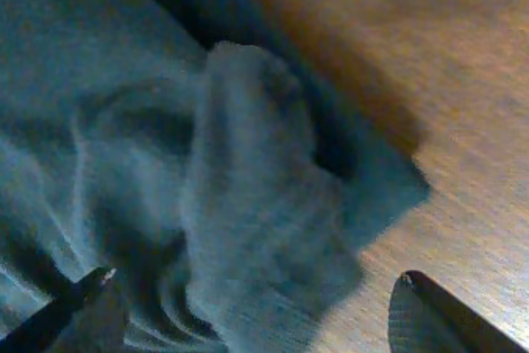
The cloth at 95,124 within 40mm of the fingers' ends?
no
